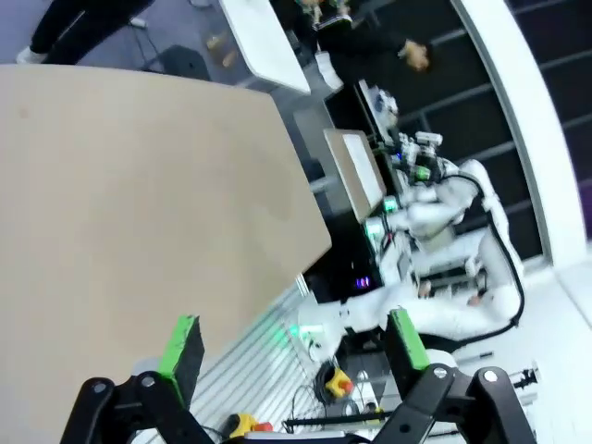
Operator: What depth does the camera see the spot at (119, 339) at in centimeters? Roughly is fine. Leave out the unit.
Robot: 43
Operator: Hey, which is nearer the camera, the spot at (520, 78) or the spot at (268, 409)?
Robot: spot at (268, 409)
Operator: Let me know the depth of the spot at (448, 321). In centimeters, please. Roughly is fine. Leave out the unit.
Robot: 85
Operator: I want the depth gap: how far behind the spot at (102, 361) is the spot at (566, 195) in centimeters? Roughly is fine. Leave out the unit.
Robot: 297
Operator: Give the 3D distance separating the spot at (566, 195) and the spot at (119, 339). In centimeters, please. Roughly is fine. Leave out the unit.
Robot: 485
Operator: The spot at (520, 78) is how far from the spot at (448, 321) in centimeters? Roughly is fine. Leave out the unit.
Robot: 398
